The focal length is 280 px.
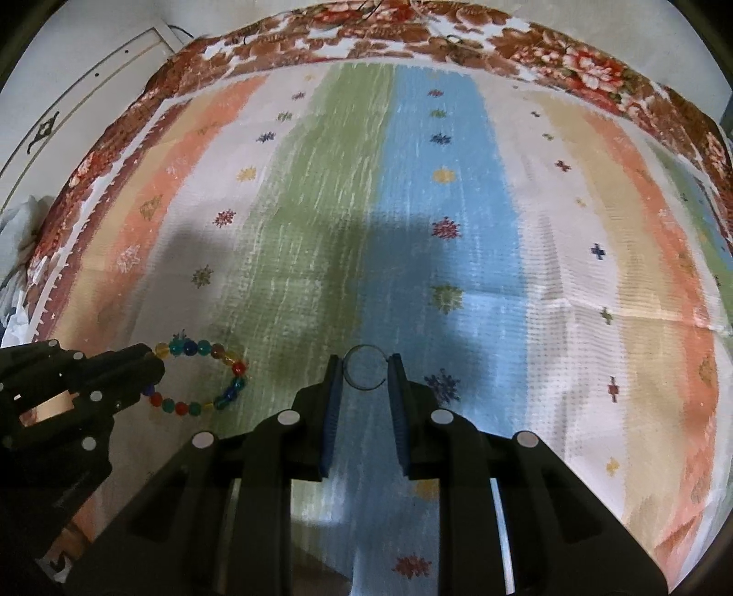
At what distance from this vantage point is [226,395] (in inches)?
6.46

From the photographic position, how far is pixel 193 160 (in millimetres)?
279

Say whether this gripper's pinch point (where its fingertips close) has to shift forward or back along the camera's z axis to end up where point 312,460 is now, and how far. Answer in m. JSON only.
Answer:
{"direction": "back", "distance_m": 0.063}

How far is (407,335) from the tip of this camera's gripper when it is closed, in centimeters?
5.3

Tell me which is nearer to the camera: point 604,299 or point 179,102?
point 604,299

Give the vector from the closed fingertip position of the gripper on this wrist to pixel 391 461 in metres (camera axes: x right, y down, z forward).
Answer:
(0.013, 0.058, 0.013)

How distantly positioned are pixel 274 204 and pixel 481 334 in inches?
7.74

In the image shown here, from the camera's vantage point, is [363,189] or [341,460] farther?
[363,189]

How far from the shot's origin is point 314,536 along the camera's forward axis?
0.122 meters

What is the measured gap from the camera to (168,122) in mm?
364

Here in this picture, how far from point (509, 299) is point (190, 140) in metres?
0.442

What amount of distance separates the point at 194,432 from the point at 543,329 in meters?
0.252

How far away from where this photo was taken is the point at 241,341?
0.180 metres

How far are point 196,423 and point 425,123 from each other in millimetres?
353

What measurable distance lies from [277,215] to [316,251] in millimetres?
55

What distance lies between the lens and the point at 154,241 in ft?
0.755

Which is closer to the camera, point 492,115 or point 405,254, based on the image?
point 405,254

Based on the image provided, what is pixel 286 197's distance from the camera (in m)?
0.232

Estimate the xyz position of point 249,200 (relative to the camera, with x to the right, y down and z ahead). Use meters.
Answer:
(-0.109, -0.089, 0.235)

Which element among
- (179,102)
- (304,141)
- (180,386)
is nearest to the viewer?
(180,386)

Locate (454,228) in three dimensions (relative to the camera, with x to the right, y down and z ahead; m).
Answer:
(0.067, -0.053, 0.204)

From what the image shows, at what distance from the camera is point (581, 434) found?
13.1 centimetres

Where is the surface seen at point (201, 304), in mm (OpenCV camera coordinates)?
(-131, 6, 195)

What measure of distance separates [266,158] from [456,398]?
0.281 meters

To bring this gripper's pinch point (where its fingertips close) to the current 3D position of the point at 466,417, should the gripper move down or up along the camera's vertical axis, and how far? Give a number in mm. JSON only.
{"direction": "down", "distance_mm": 35}

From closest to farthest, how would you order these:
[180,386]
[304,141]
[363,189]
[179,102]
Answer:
[180,386] < [363,189] < [304,141] < [179,102]

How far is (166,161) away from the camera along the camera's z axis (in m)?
0.294
